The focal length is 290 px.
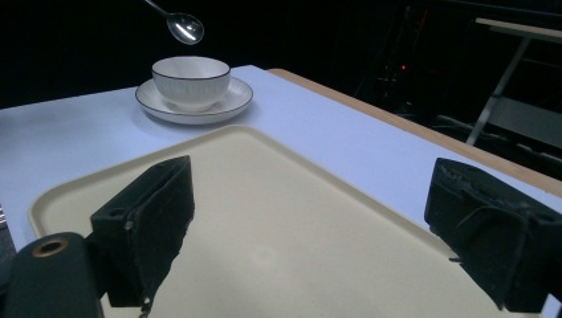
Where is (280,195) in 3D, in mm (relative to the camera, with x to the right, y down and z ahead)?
(0, 41, 320)

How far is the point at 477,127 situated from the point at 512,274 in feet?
5.99

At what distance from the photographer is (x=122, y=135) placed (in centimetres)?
38.8

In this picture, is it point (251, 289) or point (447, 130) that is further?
point (447, 130)

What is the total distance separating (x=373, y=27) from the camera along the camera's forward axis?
4.574ft

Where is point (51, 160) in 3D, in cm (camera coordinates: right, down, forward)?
(-26.5, 0.3, 33.0)

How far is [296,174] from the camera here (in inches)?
13.93

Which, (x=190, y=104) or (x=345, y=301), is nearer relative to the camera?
(x=345, y=301)

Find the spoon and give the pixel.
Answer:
(184, 25)

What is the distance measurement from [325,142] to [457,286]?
0.24 m

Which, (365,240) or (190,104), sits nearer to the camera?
(365,240)

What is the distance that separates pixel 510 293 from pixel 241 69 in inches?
26.12

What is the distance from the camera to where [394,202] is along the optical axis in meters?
0.33

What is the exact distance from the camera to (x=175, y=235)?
8.3 centimetres

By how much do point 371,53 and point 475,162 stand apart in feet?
3.84

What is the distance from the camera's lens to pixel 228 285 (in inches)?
8.90

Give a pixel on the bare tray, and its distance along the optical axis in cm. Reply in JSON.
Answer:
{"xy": [279, 224], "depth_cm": 28.4}

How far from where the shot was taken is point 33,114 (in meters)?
0.41

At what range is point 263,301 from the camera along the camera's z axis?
218 millimetres
